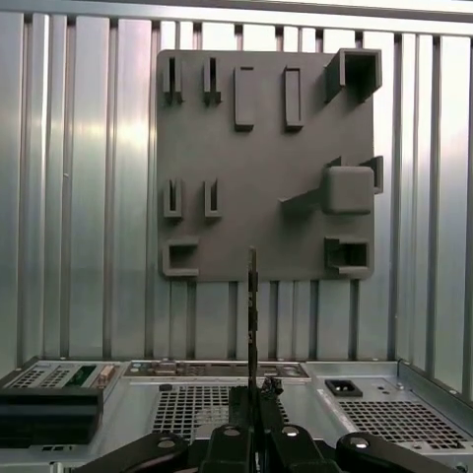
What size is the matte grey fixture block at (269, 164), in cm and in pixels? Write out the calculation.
Actual size ≈ 21.5 cm
Endpoints: (269, 53), (270, 279)
Size in pixels = sqrt((270 - 269)^2 + (279 - 53)^2) = 226 px
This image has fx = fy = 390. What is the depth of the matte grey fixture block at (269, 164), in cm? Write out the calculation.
Depth = focal length * actual size / size in pixels = 390 * 21.5 / 226 = 37.1 cm
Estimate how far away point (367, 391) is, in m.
0.337
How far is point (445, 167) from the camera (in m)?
0.387
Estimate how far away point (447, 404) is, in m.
0.296
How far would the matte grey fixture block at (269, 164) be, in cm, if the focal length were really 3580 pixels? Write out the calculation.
Depth = focal length * actual size / size in pixels = 3580 * 21.5 / 226 = 340.6 cm
